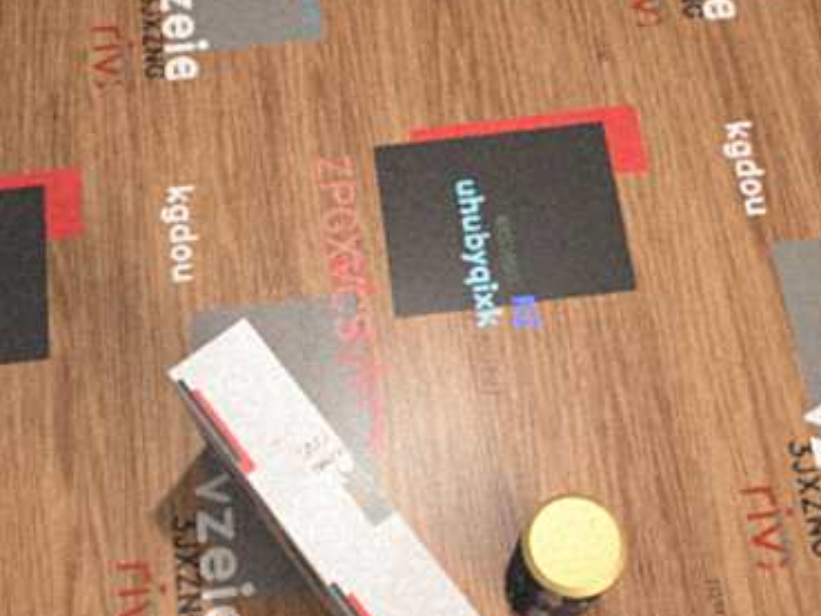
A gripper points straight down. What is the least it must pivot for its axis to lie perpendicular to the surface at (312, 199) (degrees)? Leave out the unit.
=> 0
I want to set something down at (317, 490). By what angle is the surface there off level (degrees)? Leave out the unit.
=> 0
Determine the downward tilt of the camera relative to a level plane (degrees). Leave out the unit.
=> 69
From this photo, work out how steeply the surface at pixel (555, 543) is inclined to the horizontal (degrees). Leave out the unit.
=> 0
